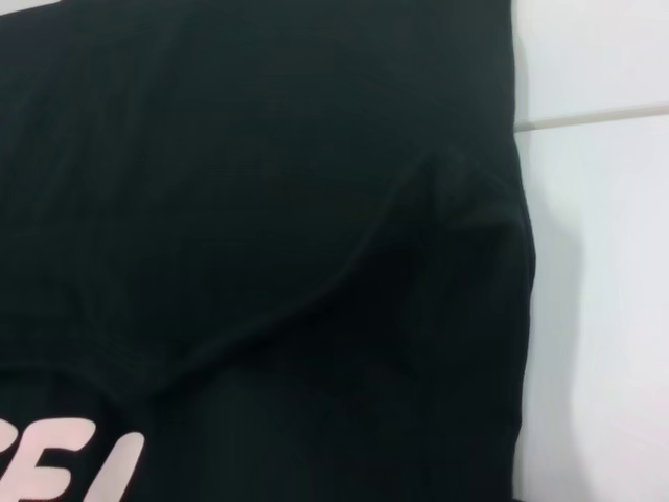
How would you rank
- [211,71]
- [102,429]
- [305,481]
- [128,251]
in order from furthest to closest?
[211,71] > [128,251] > [102,429] > [305,481]

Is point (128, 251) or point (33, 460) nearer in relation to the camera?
point (33, 460)

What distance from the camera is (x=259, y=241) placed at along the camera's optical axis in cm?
30.4

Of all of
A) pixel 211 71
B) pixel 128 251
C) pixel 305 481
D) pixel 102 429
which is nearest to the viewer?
pixel 305 481

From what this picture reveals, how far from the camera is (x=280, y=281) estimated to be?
0.287 meters

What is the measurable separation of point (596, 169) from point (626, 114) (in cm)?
3.5

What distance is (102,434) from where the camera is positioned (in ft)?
0.876

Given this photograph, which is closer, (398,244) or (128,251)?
(398,244)

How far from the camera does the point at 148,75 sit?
0.399m

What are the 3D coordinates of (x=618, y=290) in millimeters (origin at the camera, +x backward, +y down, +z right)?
(-247, 15, 107)

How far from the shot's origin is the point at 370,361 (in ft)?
0.832

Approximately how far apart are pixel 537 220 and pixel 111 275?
0.205 metres

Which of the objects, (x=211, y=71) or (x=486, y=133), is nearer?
(x=486, y=133)

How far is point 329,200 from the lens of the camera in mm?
306

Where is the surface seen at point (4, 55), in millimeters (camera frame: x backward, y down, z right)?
(-457, -141, -240)

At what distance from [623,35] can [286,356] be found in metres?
0.229

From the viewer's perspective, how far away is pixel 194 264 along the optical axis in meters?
0.306

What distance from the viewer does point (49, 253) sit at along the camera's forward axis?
13.21 inches

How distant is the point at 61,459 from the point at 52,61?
288 mm

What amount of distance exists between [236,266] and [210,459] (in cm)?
9.0

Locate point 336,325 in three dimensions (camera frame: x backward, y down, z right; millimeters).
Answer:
(-266, 31, -2)

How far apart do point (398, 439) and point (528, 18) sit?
0.236 meters

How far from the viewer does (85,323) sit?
30.3 cm
